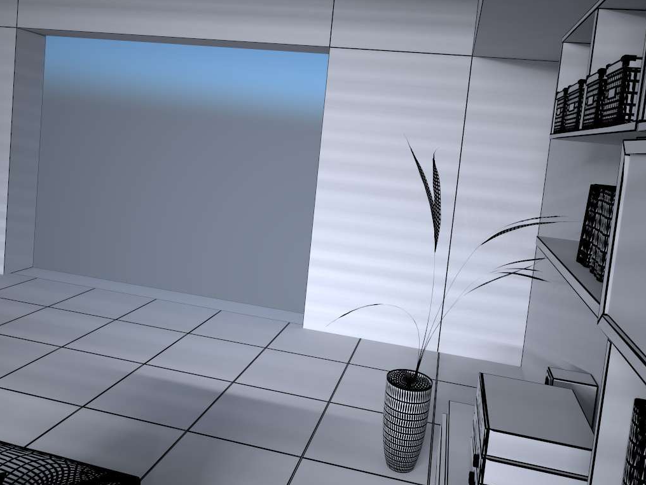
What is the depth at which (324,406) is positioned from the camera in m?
3.35

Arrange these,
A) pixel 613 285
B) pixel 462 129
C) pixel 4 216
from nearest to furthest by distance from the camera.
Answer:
pixel 613 285 < pixel 462 129 < pixel 4 216

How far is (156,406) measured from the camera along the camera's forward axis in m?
3.16

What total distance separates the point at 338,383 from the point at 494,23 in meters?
2.34

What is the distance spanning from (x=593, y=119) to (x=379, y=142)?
8.90 ft

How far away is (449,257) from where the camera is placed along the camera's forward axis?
13.9ft

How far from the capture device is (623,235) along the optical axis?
114 cm

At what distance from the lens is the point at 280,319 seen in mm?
4754

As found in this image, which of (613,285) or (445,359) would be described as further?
(445,359)

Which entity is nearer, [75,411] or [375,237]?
[75,411]

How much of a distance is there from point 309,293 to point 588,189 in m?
2.39

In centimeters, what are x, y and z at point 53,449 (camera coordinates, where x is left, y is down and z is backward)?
(124, 94, -269)

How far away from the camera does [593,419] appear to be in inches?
90.0

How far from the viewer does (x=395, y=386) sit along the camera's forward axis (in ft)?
8.77

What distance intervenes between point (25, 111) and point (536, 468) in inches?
200

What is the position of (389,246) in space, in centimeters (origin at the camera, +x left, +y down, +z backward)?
(-51, 2, -432)

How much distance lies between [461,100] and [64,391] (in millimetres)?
3171

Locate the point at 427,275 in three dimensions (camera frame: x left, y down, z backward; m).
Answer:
(-0.79, 0.24, -4.29)

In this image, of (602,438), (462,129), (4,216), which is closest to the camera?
(602,438)

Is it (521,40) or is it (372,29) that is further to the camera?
(372,29)

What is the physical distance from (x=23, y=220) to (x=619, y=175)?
5365 millimetres

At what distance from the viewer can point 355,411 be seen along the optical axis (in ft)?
10.9

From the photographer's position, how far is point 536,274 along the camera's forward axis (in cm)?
397
